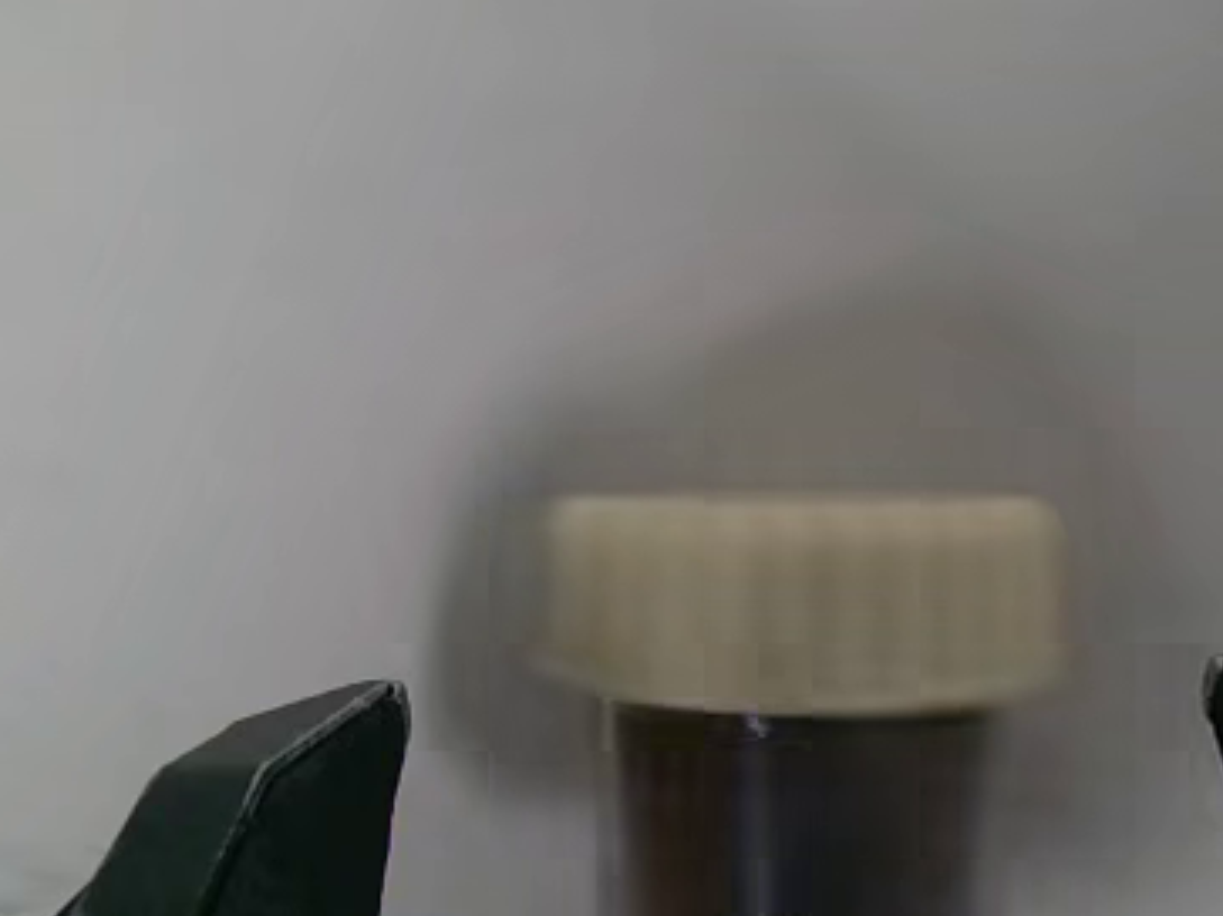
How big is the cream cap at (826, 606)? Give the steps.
Actual size: about 3.6 cm
Endpoints: (537, 606), (1062, 606)
Apparent size = 1062 - 537 = 525 px
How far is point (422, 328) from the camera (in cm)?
11.0
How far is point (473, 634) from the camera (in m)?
0.111
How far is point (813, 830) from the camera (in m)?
0.086
